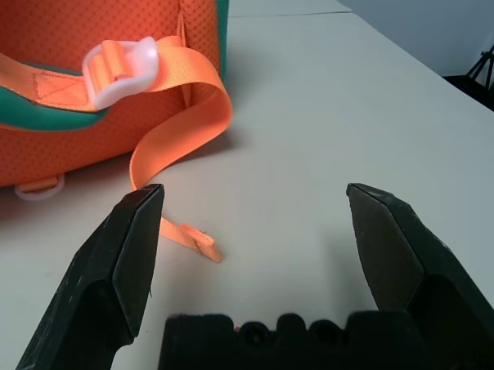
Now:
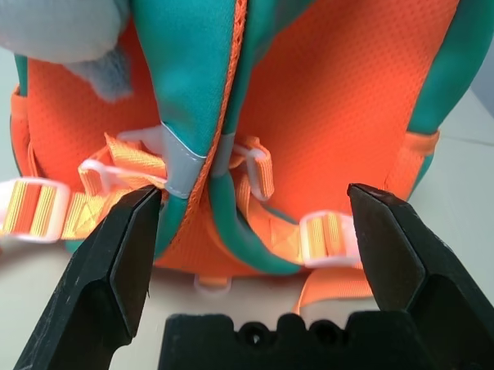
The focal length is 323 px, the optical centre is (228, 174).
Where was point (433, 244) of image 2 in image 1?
on the gripper
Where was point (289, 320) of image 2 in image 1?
on the gripper
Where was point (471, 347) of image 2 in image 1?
on the gripper
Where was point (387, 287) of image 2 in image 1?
on the gripper
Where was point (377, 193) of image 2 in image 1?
on the gripper
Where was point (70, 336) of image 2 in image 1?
on the gripper
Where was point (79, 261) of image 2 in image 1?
on the gripper
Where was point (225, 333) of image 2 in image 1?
on the gripper
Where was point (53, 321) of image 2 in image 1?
on the gripper
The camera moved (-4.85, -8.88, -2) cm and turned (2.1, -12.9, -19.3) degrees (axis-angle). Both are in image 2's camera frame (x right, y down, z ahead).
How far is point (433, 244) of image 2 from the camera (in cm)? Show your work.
In image 1: it moves with the camera, so can't triangulate
Depth by eye ≈ 8.5 cm
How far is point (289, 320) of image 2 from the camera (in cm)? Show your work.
In image 1: it moves with the camera, so can't triangulate
Depth by eye ≈ 6.3 cm
